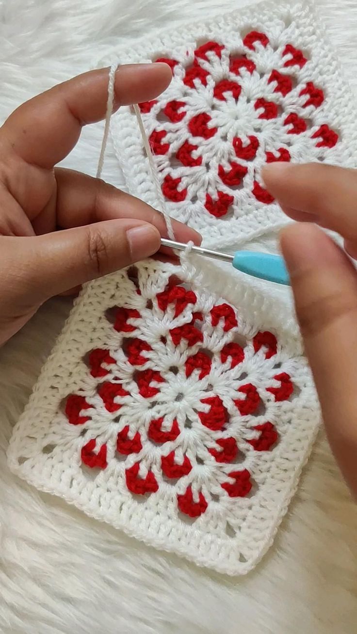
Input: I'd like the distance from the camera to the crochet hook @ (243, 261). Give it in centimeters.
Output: Looks like 40 cm.
